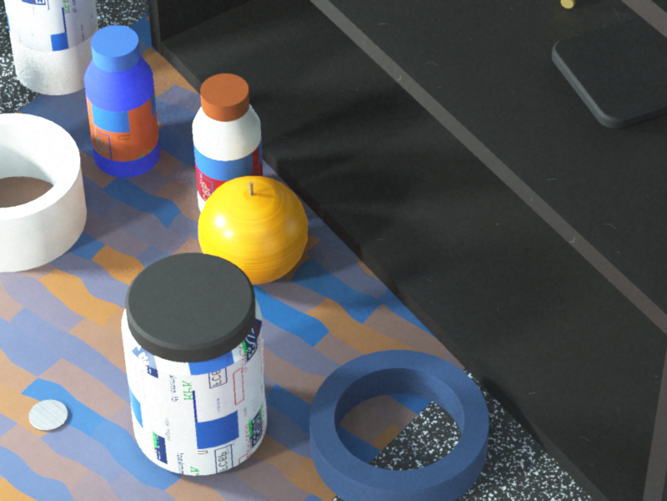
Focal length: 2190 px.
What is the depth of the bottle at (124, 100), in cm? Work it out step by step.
True size ≈ 4.3 cm
Edge pixels: (88, 105), (154, 97)
Size in pixels = √((154 − 88)² + (105 − 97)²) = 66 px
Depth = focal length × true size / size in pixels = 2190 × 4.3 / 66 = 142.7 cm
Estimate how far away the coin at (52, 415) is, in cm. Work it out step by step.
True size ≈ 2.2 cm
Edge pixels: (29, 415), (67, 415)
Size in pixels = 67 − 29 = 38 px
Depth = focal length × true size / size in pixels = 2190 × 2.2 / 38 = 126.8 cm
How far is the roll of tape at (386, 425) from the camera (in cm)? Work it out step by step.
True size ≈ 10.4 cm
Edge pixels: (309, 425), (488, 425)
Size in pixels = 488 − 309 = 179 px
Depth = focal length × true size / size in pixels = 2190 × 10.4 / 179 = 127.2 cm
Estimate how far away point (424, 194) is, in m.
1.415
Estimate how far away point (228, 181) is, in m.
1.371
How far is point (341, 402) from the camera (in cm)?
129.4
